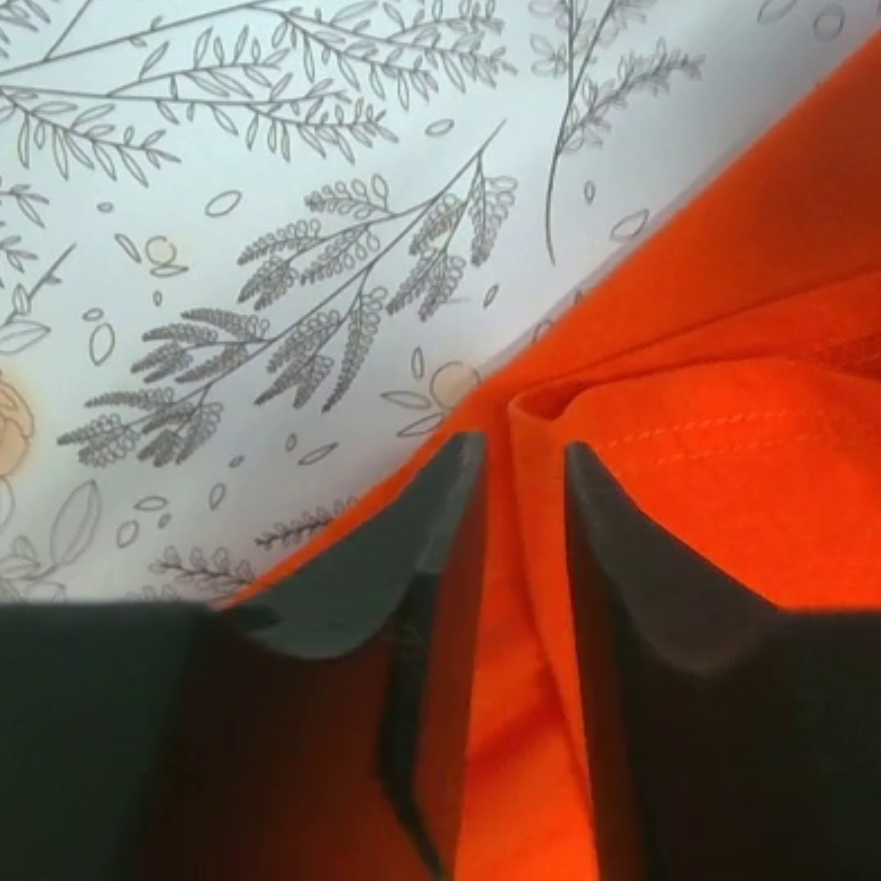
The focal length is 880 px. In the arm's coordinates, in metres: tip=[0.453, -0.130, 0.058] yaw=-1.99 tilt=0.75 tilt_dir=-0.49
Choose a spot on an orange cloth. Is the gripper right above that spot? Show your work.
Orange cloth: at (837, 374)
Spot straight below the gripper: (509, 416)
Error right in the image ≈ 0.066 m
Error up in the image ≈ 0.009 m
Image right, in the arm's axes = (cos(yaw), sin(yaw)) = (cos(-1.99), sin(-1.99)) = (-0.407, -0.913)
Image up, in the arm's axes = (-sin(yaw), cos(yaw)) = (0.913, -0.407)
Move = error right · image right + error up · image up = 0.066 · (-0.407, -0.913) + 0.009 · (0.913, -0.407) = (-0.019, -0.064) m
New position = tip + move = (0.453, -0.130) + (-0.019, -0.064) = (0.434, -0.194) m
Distance to move = √((-0.019)² + (-0.064)²) = 0.067 m
Lined up (within 0.02 m)? 0.067 ≥ 0.02, so no
